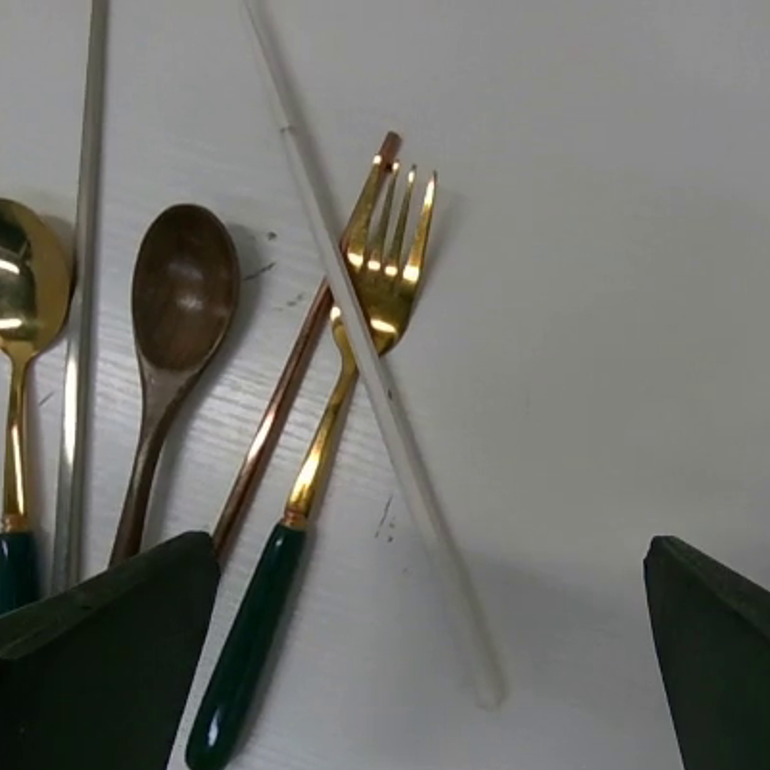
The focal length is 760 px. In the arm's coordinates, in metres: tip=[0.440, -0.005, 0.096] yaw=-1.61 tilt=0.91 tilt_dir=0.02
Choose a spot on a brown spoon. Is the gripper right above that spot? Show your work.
Brown spoon: pixel (185, 277)
Where the gripper would land: (459, 529)
Gap right in the picture ≈ -0.080 m
Gap up in the picture ≈ 0.074 m
Picture right, in the arm's axes = (cos(yaw), sin(yaw)) = (cos(-1.61), sin(-1.61)) = (-0.039, -0.999)
Picture up, in the arm's axes = (-sin(yaw), cos(yaw)) = (0.999, -0.039)
Move = gap right × picture right + gap up × picture up = -0.080 × (-0.039, -0.999) + 0.074 × (0.999, -0.039) = (0.077, 0.077) m
Target = tip + move = (0.440, -0.005) + (0.077, 0.077) = (0.517, 0.072) m
Distance to move = √(0.077² + 0.077²) = 0.109 m
Lined up (within 0.02 m)? 0.109 ≥ 0.02, so no
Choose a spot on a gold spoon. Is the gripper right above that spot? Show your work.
Gold spoon: pixel (10, 269)
Where the gripper would land: (459, 529)
Gap right in the picture ≈ -0.134 m
Gap up in the picture ≈ 0.077 m
Picture right, in the arm's axes = (cos(yaw), sin(yaw)) = (cos(-1.61), sin(-1.61)) = (-0.039, -0.999)
Picture up, in the arm's axes = (-sin(yaw), cos(yaw)) = (0.999, -0.039)
Move = gap right × picture right + gap up × picture up = -0.134 × (-0.039, -0.999) + 0.077 × (0.999, -0.039) = (0.082, 0.131) m
Target = tip + move = (0.440, -0.005) + (0.082, 0.131) = (0.522, 0.126) m
Distance to move = √(0.082² + 0.131²) = 0.155 m
Lined up (within 0.02 m)? 0.155 ≥ 0.02, so no
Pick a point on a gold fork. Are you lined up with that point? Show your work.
Gold fork: pixel (386, 279)
Where the gripper would land: (459, 529)
Gap right in the picture ≈ -0.022 m
Gap up in the picture ≈ 0.075 m
Picture right, in the arm's axes = (cos(yaw), sin(yaw)) = (cos(-1.61), sin(-1.61)) = (-0.039, -0.999)
Picture up, in the arm's axes = (-sin(yaw), cos(yaw)) = (0.999, -0.039)
Move = gap right × picture right + gap up × picture up = -0.022 × (-0.039, -0.999) + 0.075 × (0.999, -0.039) = (0.076, 0.019) m
Target = tip + move = (0.440, -0.005) + (0.076, 0.019) = (0.516, 0.014) m
Distance to move = √(0.076² + 0.019²) = 0.078 m
Lined up (within 0.02 m)? 0.078 ≥ 0.02, so no
